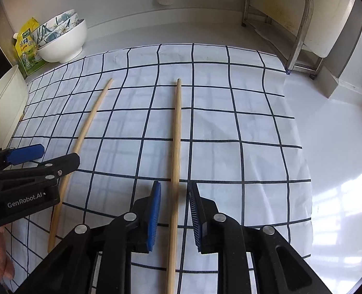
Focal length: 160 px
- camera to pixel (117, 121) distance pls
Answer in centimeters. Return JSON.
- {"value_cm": 16.7}
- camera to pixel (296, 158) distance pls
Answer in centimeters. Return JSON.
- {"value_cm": 13.4}
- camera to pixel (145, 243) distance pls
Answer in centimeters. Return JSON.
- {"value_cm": 6.4}
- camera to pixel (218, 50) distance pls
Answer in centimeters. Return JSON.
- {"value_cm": 18.4}
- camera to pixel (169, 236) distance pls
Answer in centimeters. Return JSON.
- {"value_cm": 11.3}
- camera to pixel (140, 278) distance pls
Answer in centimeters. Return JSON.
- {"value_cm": 9.5}
